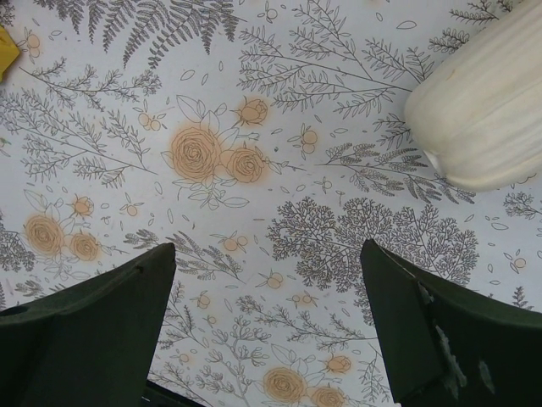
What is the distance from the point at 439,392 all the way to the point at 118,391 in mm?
87

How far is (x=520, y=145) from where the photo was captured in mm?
152

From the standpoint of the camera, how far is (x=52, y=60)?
0.844 feet

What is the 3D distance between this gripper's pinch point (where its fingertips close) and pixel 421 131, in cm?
10.2

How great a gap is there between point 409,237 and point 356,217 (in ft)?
0.137

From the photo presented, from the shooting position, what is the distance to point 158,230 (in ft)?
0.923

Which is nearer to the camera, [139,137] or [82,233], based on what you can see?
[139,137]

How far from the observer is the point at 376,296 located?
12.9 cm

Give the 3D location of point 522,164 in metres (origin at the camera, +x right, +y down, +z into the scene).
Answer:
(0.120, -0.021, 0.157)

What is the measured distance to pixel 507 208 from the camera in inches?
8.94

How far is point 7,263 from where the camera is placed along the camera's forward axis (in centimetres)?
32.2

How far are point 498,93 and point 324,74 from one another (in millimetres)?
108

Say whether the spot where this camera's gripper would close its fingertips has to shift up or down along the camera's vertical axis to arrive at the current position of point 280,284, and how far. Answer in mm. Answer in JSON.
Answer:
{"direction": "down", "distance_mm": 44}

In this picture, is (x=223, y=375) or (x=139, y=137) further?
(x=223, y=375)

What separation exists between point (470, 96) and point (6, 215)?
377 millimetres

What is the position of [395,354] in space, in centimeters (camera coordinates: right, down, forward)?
(4.1, 4.8, 10.9)

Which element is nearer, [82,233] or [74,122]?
[74,122]

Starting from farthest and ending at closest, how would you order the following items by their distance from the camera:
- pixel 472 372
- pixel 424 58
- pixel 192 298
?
pixel 192 298
pixel 424 58
pixel 472 372

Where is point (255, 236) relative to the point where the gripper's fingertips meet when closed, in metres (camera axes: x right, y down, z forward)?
(-0.011, 0.005, 0.118)

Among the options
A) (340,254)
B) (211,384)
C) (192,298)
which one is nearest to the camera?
(340,254)

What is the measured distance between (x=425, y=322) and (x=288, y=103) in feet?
0.597

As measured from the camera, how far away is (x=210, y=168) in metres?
0.258

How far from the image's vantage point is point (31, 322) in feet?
0.204

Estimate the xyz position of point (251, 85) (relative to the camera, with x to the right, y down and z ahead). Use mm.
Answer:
(-14, -86, 236)

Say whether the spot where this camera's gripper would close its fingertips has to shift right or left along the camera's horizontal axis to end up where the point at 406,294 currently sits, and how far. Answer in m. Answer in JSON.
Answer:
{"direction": "right", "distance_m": 0.042}

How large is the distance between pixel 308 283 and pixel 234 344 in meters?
0.094

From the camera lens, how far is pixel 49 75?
0.261 m
